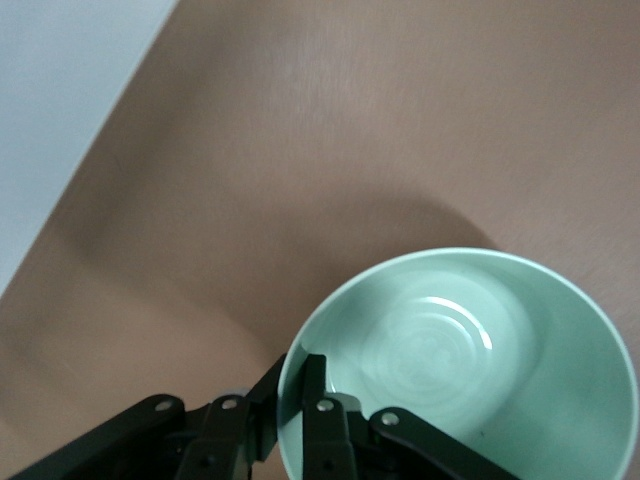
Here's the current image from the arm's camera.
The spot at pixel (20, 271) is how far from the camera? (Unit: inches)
8.4 in.
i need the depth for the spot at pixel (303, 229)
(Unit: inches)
7.1 in.
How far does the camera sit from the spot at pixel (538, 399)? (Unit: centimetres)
15.6 cm.
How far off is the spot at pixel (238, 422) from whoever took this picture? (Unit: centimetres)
10.3 cm.
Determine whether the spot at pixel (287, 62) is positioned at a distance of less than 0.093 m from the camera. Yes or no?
No.
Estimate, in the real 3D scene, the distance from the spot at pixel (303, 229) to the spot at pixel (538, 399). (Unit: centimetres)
12.1 cm.
